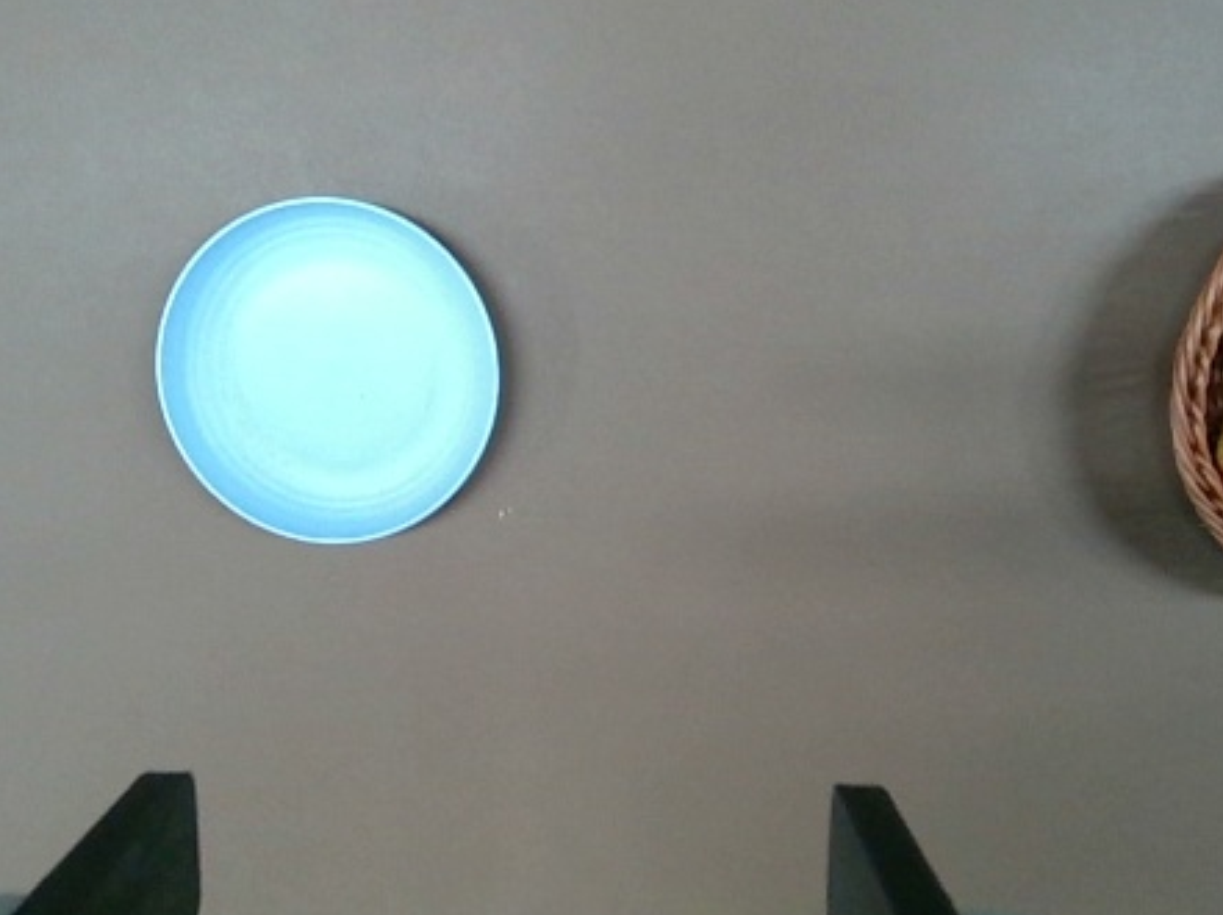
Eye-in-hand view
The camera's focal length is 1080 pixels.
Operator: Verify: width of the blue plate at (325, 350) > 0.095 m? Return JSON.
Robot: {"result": true}
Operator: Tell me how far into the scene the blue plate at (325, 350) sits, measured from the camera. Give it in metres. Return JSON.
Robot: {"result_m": 0.633}
